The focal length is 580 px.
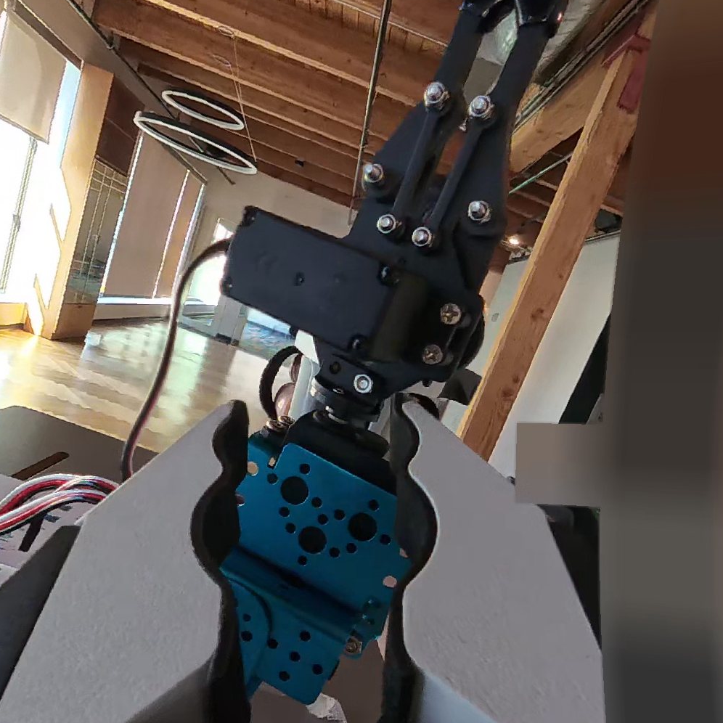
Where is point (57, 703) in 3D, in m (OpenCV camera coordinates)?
(-0.035, 0.040, 0.059)

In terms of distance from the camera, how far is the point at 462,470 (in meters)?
0.10

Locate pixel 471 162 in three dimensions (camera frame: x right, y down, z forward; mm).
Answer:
(26, -45, 155)

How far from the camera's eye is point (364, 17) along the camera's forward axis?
4.88m

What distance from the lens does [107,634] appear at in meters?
0.07

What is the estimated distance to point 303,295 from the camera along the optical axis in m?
0.13

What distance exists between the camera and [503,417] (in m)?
2.99

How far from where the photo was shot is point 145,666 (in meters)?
0.06

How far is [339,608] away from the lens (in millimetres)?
154

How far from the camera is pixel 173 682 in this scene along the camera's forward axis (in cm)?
6.2

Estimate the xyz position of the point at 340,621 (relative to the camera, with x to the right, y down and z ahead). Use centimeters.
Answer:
(-0.6, 7.2, 14.8)

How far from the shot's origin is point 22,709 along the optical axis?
0.191 ft
